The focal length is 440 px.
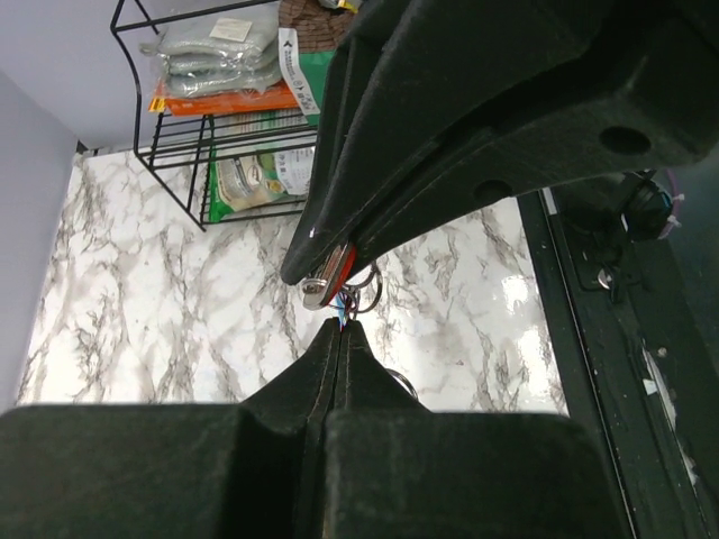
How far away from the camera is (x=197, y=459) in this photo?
3.2 cm

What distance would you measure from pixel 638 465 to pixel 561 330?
0.517 ft

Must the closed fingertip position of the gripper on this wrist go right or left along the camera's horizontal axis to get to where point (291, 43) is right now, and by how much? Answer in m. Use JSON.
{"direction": "left", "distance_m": 0.058}

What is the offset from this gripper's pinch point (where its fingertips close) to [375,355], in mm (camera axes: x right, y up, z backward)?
(23, -80, -393)

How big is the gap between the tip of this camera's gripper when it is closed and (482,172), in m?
0.07

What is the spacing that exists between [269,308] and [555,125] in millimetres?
542

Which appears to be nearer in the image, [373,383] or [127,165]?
[373,383]

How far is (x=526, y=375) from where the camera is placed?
50.5 cm

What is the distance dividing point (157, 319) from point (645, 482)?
617 mm

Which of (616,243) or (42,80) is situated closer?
(616,243)

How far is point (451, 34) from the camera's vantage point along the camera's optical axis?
67mm

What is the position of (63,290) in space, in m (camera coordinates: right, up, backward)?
(-0.450, -0.023, -0.656)

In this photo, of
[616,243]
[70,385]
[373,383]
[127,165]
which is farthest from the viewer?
[127,165]

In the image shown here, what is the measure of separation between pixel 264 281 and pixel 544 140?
1.816ft

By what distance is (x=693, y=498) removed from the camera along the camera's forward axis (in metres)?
0.43

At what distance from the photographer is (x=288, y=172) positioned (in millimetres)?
557

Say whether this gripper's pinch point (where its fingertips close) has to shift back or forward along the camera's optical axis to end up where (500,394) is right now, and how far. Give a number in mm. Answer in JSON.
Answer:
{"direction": "forward", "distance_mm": 352}

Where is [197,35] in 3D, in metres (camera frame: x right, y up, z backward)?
(-0.185, 0.269, -0.489)

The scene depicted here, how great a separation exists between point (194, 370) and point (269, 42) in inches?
16.06

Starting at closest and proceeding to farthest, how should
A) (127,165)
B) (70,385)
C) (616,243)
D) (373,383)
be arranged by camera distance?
1. (373,383)
2. (616,243)
3. (70,385)
4. (127,165)

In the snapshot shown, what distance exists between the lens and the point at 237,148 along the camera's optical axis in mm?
570

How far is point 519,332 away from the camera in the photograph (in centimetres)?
52.5

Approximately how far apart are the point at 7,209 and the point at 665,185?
2.985 ft

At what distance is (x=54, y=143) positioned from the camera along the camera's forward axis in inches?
28.61

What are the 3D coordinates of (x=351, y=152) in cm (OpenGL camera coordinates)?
(-0.3, 2.8, -10.2)

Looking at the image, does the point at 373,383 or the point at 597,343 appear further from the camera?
the point at 597,343

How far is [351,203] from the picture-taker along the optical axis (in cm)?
11.4
